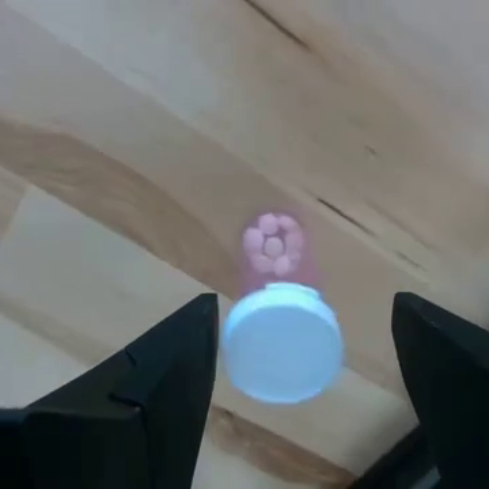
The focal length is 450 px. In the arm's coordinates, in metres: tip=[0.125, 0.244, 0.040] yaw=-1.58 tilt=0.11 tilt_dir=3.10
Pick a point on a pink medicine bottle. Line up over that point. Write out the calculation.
Pink medicine bottle: at (279, 294)
Where the gripper would land: (317, 317)
Error right in the picture ≈ -0.009 m
Error up in the picture ≈ 0.005 m
Picture right, in the arm's axes = (cos(yaw), sin(yaw)) = (cos(-1.58), sin(-1.58)) = (-0.009, -1.000)
Picture up, in the arm's axes = (-sin(yaw), cos(yaw)) = (1.000, -0.009)
Move = error right × picture right + error up × picture up = -0.009 × (-0.009, -1.000) + 0.005 × (1.000, -0.009) = (0.005, 0.009) m
Target = tip + move = (0.125, 0.244) + (0.005, 0.009) = (0.130, 0.253) m
Length of the move = √(0.005² + 0.009²) = 0.010 m
Already lined up (within 0.02 m)? 0.010 < 0.02, so yes
